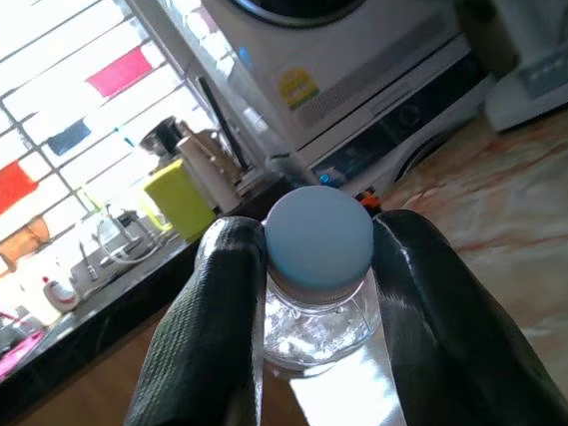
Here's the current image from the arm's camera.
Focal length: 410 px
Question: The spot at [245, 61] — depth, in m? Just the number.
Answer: 0.88

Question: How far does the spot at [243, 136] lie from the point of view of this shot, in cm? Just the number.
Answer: 118

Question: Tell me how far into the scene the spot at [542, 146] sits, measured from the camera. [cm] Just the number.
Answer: 57

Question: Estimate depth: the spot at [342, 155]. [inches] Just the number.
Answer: 37

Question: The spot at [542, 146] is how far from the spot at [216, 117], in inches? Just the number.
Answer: 29

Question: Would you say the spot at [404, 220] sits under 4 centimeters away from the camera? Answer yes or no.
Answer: No

